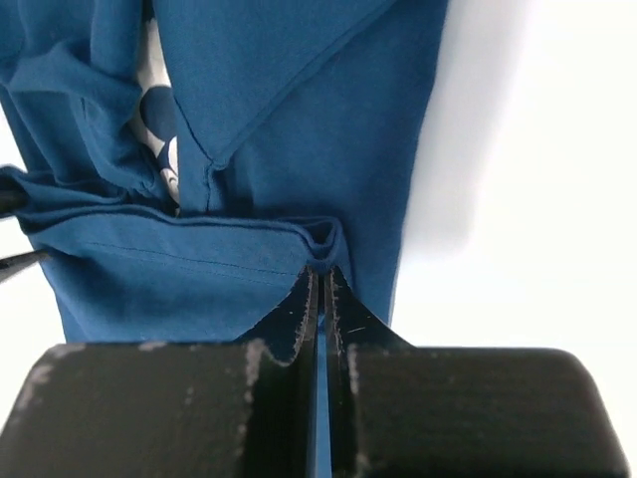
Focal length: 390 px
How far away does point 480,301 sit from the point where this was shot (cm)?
~16.4 cm
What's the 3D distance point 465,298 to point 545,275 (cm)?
~3.3 cm
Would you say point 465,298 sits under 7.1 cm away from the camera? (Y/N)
N
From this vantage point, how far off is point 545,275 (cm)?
~14.9 cm
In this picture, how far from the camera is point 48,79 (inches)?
~5.8 in
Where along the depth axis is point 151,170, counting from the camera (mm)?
~171 mm
